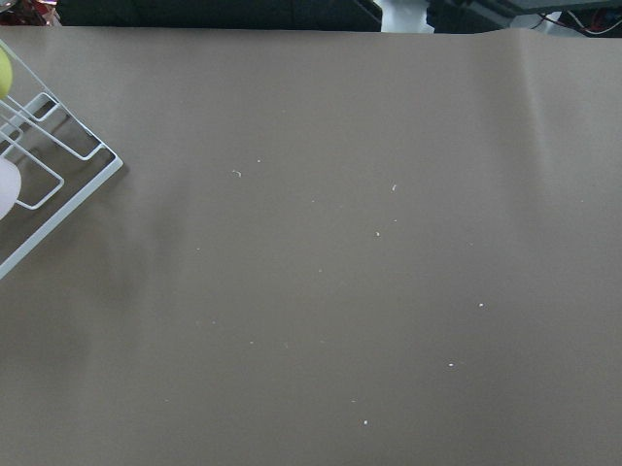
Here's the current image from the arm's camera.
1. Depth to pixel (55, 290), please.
44.9 cm.
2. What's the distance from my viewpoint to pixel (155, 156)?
49.4 cm.
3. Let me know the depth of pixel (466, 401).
40.5 cm.
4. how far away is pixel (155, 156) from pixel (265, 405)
28.5 cm.
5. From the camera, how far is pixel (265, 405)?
40.9 cm.
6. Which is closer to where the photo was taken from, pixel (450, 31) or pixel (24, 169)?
Pixel (24, 169).
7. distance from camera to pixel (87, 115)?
51.4 cm.
